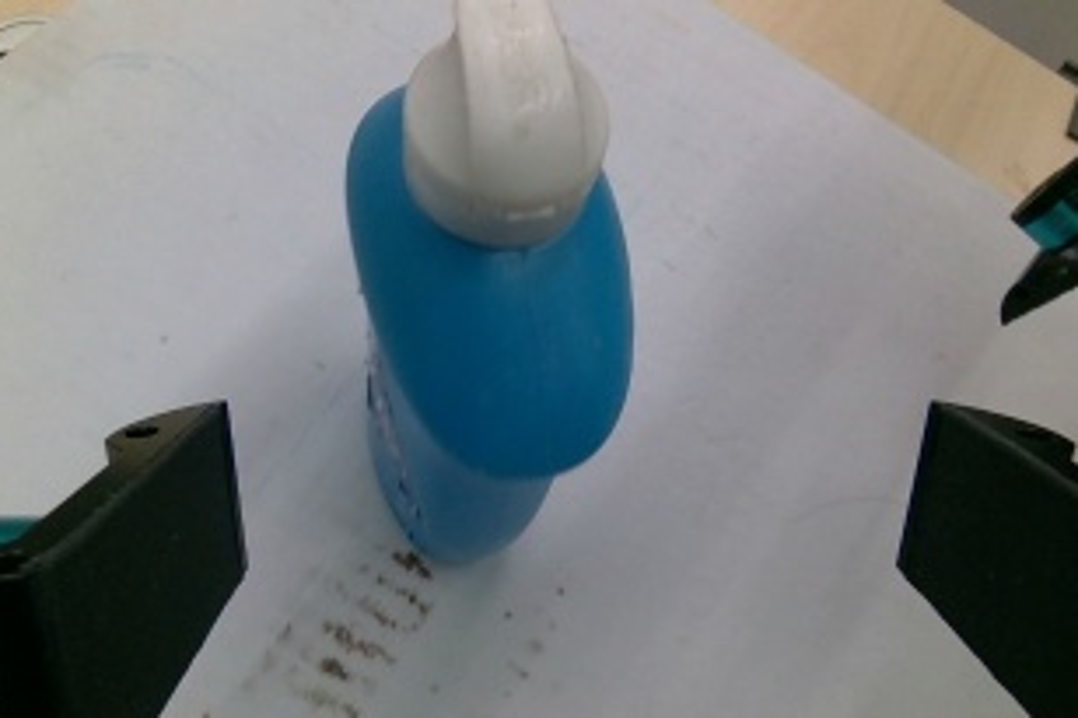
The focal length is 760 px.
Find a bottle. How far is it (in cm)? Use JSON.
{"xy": [484, 225], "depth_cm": 12.1}
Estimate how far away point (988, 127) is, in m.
0.404
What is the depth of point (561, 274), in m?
0.131
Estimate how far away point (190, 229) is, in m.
0.307
